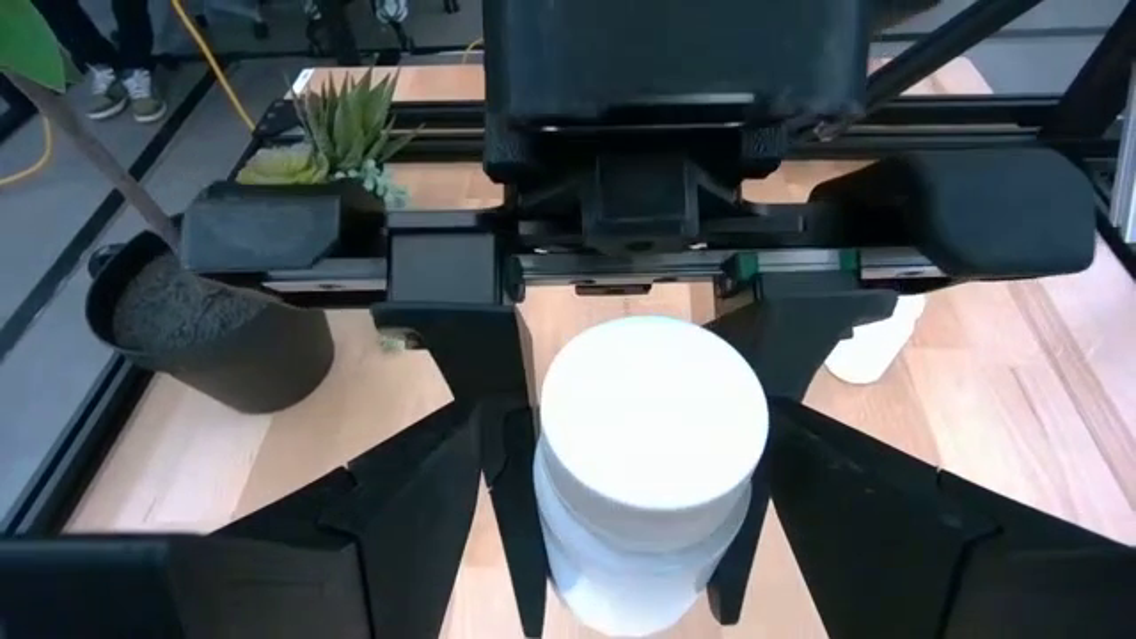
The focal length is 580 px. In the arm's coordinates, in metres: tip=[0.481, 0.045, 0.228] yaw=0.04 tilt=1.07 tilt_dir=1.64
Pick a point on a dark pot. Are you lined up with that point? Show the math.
Dark pot: pixel (258, 366)
Spot straight below the gripper: (626, 426)
Offset right in the image ≈ -0.197 m
Offset up in the image ≈ 0.138 m
Image right, in the arm's axes = (cos(yaw), sin(yaw)) = (cos(0.04), sin(0.04)) = (0.999, 0.040)
Image up, in the arm's axes = (-sin(yaw), cos(yaw)) = (-0.040, 0.999)
Move = offset right × image right + offset up × image up = -0.197 × (0.999, 0.040) + 0.138 × (-0.040, 0.999) = (-0.202, 0.130) m
New position = tip + move = (0.481, 0.045) + (-0.202, 0.130) = (0.279, 0.175) m
Length of the move = √((-0.202)² + 0.130²) = 0.240 m
Lined up (within 0.02 m)? 0.240 ≥ 0.02, so no
